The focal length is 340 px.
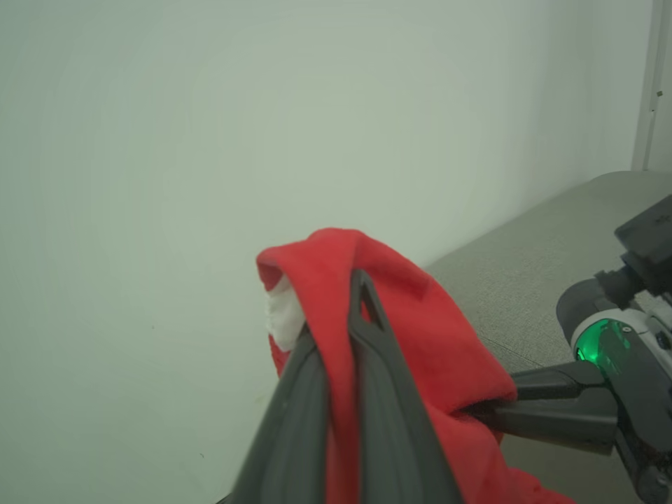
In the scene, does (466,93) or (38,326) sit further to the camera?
(466,93)

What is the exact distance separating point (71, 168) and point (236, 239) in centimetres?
21.4

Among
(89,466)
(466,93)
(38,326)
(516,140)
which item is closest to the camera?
(38,326)

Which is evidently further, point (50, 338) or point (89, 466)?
point (89, 466)

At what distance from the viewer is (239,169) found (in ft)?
1.635

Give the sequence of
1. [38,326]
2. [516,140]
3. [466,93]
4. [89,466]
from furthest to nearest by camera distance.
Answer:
[516,140] → [466,93] → [89,466] → [38,326]

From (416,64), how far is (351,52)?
0.156 metres

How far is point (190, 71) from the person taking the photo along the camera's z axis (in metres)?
0.436

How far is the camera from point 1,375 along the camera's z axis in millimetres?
377

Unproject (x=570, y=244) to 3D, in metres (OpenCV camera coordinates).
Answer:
(0.469, -0.015, 0.659)

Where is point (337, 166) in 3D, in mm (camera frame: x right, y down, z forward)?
(4, -148, 595)

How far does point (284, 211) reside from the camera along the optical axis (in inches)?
21.83

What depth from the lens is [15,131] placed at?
0.350 meters

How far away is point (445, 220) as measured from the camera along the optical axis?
31.54 inches

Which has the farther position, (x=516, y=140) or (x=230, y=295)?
(x=516, y=140)

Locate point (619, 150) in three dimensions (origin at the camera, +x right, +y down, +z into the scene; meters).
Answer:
(1.020, -0.368, 1.177)

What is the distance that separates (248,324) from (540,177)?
0.948 m

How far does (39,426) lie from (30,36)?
1.483ft

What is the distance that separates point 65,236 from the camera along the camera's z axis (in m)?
0.393

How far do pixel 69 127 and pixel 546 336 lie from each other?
65.2cm

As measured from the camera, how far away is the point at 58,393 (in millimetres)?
415

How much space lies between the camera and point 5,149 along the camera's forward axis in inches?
13.69

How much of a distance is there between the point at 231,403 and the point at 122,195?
1.211 ft
